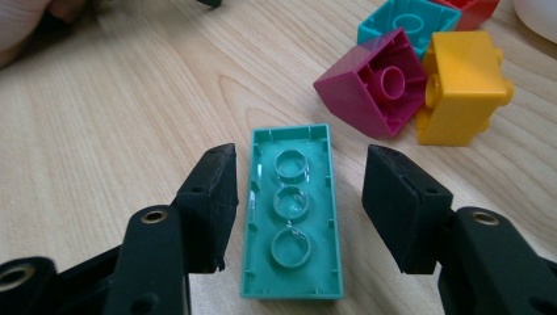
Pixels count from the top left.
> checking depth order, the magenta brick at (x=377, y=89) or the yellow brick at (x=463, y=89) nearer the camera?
The yellow brick
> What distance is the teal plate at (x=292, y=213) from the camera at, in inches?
4 in
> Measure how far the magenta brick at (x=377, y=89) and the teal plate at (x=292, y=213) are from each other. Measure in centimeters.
6 cm
